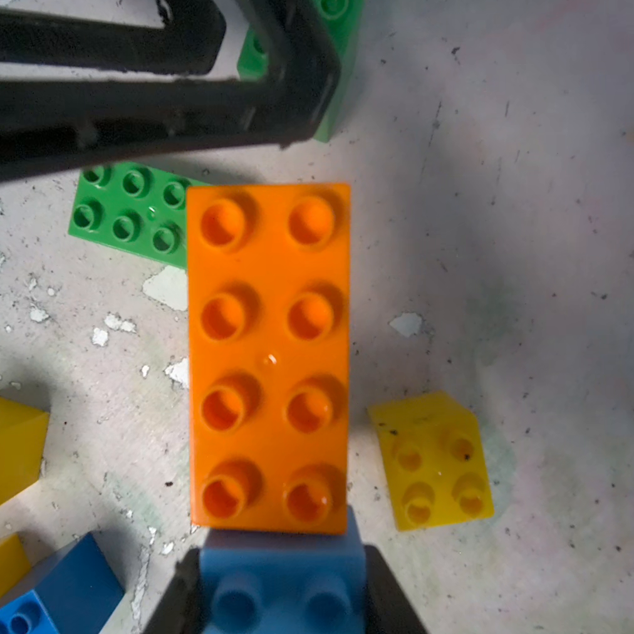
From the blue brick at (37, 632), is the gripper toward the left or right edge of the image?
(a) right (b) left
a
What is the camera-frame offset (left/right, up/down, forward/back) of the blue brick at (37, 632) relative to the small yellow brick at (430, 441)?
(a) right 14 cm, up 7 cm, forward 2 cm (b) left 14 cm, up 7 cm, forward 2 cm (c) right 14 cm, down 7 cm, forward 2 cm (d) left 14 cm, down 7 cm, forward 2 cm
d
